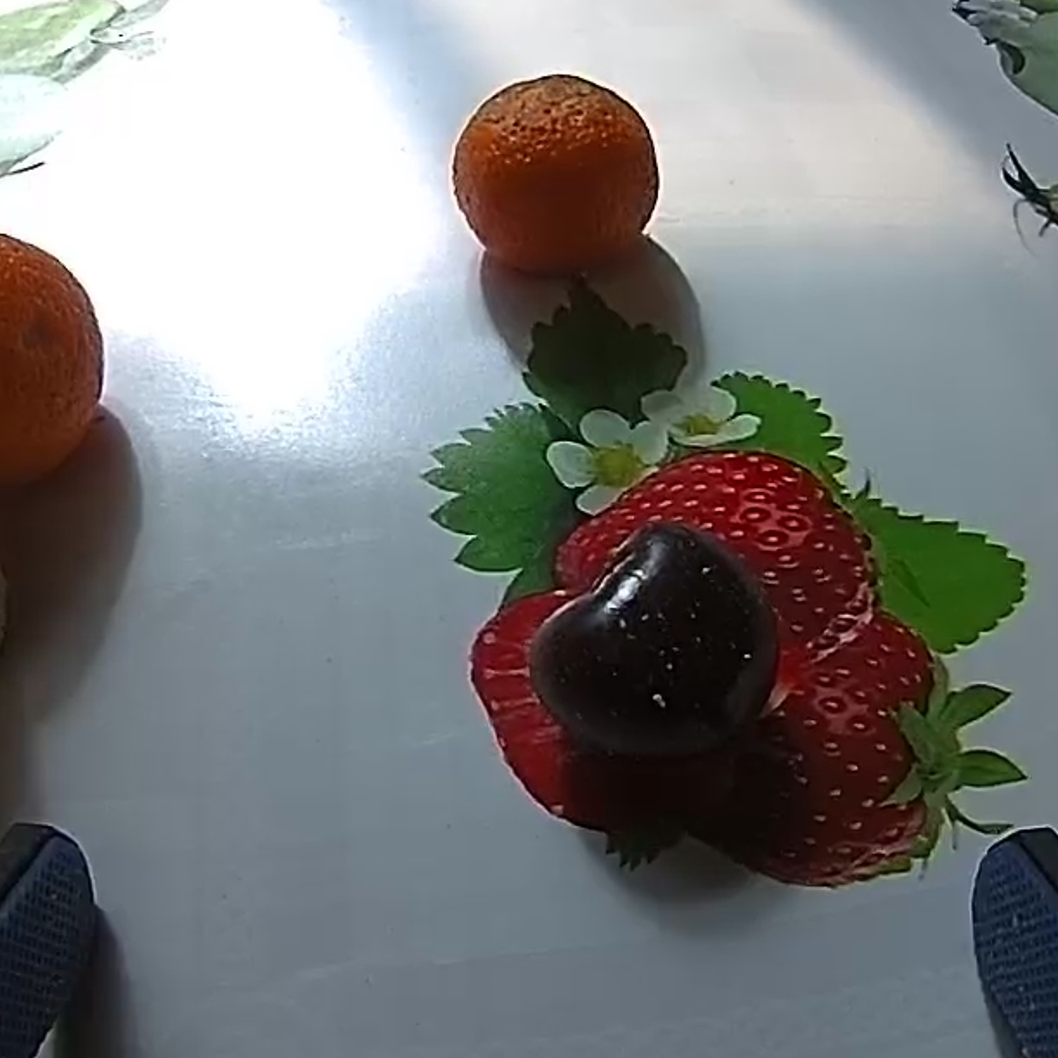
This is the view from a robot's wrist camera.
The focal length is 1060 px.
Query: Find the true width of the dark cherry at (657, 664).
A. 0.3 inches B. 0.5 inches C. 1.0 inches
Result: C.
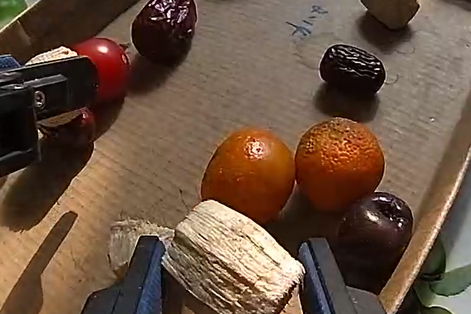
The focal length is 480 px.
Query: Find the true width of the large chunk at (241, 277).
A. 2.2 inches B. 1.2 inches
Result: B.
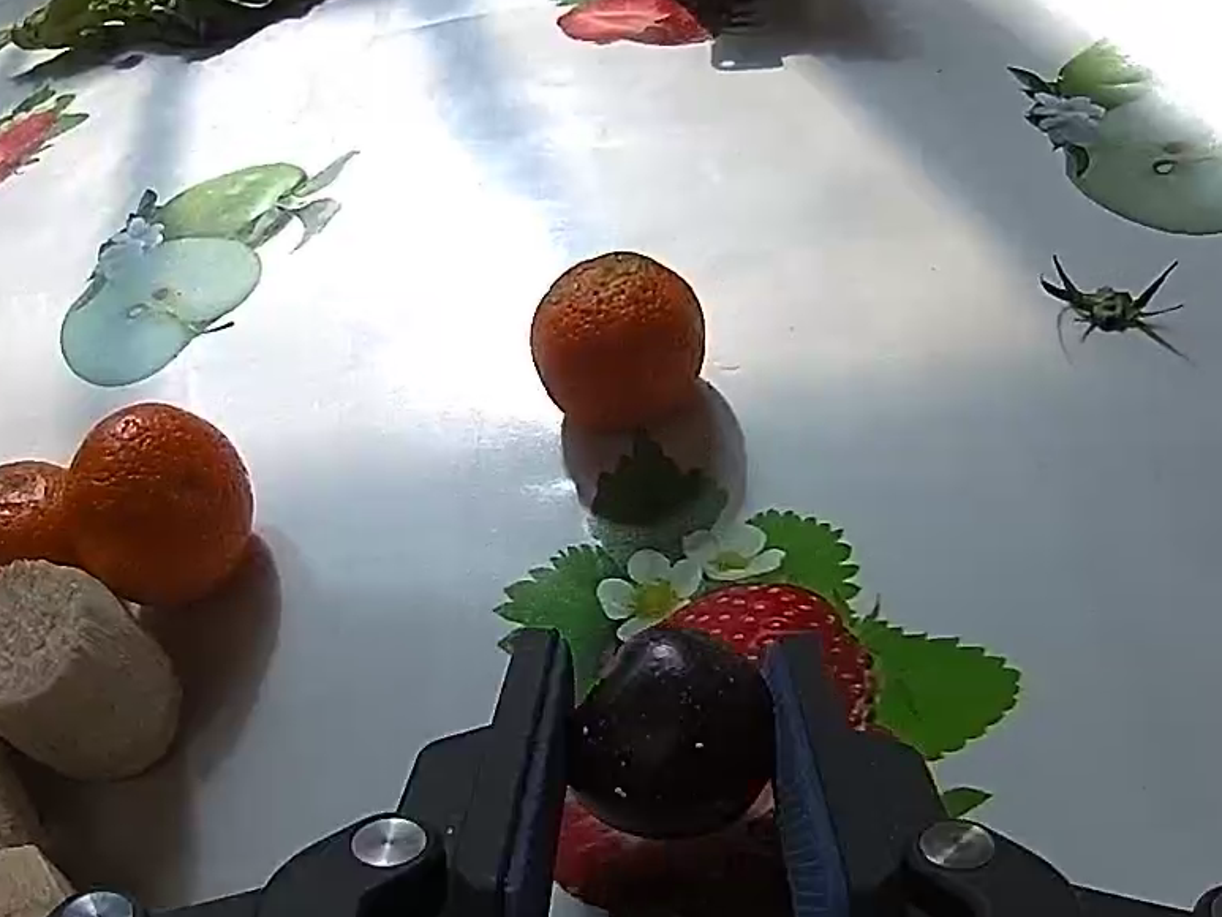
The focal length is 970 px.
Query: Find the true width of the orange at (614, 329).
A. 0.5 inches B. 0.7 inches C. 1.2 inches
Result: C.
